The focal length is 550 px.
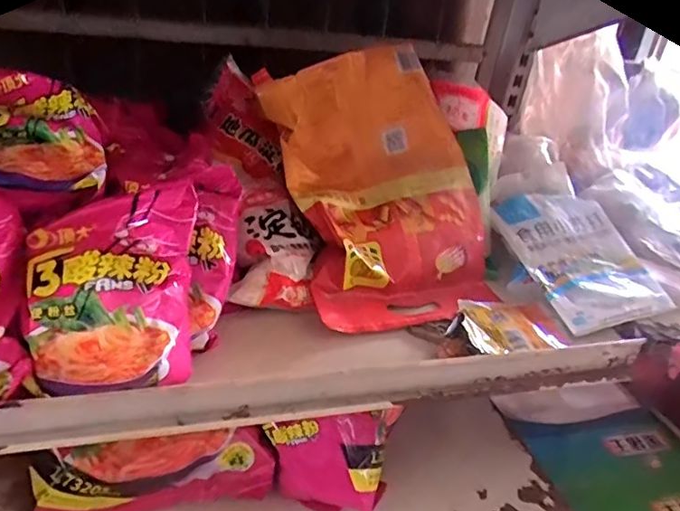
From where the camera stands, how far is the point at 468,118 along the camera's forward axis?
59.2cm

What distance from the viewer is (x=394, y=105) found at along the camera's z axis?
1.805ft

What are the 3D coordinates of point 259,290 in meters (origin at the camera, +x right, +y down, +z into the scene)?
(-0.070, 0.031, 0.477)

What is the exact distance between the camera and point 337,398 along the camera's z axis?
43.1 cm

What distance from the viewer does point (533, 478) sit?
622mm

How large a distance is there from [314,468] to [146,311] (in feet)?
0.825

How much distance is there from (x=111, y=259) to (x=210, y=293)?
8.2 centimetres

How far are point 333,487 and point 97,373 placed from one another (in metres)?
0.270

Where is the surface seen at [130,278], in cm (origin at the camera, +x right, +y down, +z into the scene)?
(-14.0, 1.5, 36.6)

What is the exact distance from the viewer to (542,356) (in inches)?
18.69

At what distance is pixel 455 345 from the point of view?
0.464 meters

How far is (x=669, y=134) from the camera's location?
0.715 meters

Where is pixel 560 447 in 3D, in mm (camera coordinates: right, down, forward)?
(294, 256, 729)

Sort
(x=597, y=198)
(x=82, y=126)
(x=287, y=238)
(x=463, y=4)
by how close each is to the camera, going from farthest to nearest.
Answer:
(x=463, y=4), (x=597, y=198), (x=287, y=238), (x=82, y=126)

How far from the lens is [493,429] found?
0.663m

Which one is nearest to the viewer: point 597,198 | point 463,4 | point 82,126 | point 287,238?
point 82,126

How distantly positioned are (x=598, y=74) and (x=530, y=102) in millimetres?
99

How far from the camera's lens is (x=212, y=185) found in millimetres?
443

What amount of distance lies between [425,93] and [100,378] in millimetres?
399

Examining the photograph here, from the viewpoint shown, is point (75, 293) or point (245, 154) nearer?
point (75, 293)

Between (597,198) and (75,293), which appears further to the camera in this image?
(597,198)

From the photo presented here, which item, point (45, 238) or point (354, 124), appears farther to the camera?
point (354, 124)
